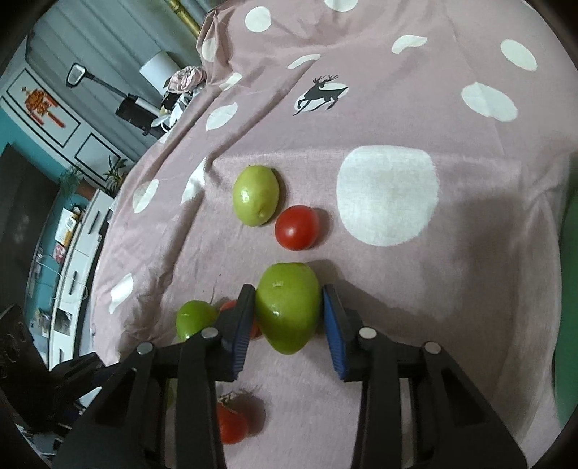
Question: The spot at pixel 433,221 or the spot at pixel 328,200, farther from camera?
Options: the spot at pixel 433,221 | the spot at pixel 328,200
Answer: the spot at pixel 328,200

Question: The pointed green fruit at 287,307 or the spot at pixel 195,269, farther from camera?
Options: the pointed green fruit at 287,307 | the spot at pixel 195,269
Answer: the spot at pixel 195,269

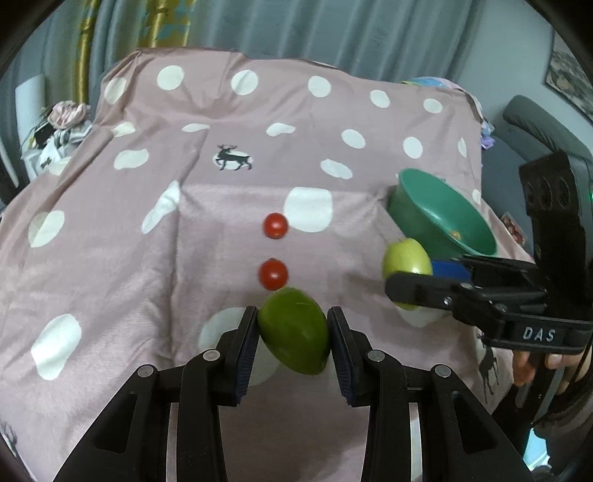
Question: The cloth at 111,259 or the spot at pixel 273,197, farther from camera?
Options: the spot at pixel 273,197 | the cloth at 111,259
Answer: the spot at pixel 273,197

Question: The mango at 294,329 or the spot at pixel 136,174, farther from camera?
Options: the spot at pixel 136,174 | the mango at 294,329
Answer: the spot at pixel 136,174

